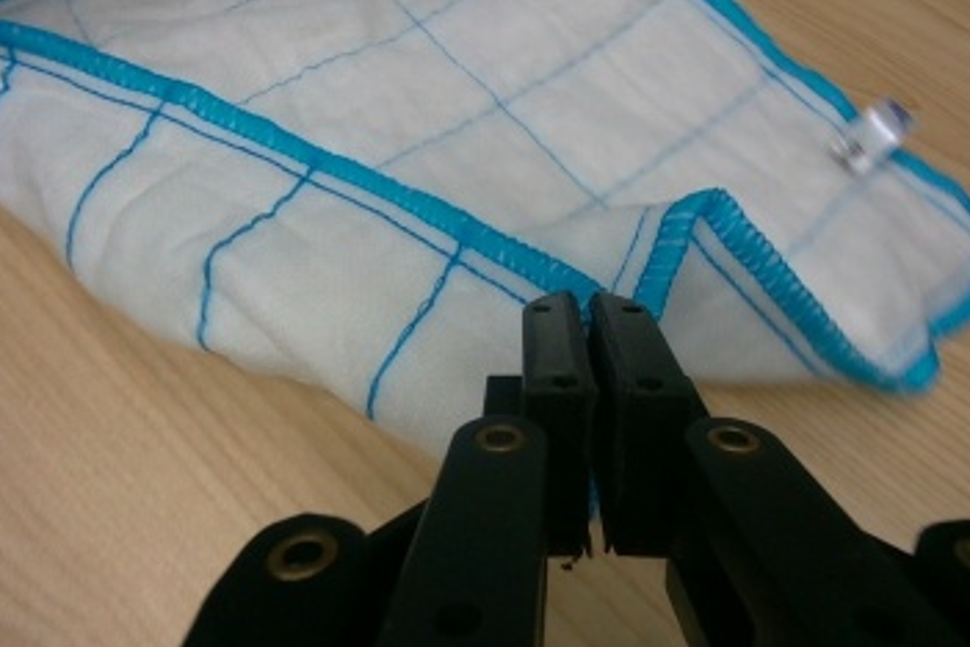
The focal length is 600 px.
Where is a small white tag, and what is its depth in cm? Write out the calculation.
Pixel: (866, 139)
Opposite edges: (856, 119), (891, 154)
Apparent size = √((891 - 856)² + (154 - 119)²) = 49 px
True size ≈ 1.5 cm
Distance from the camera = focal length · true size / apparent size = 600 · 1.5 / 49 = 18.4 cm
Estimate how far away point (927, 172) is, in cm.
18.7
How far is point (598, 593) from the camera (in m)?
0.133
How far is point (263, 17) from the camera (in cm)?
20.0
